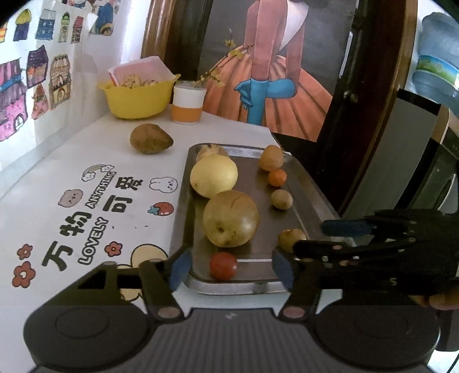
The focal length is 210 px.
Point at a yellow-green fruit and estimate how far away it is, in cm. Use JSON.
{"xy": [214, 175], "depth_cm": 25.2}
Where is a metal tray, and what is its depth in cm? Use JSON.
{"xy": [255, 277], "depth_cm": 18.3}
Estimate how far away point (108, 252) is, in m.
0.174
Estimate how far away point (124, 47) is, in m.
0.470
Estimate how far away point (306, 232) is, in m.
0.252
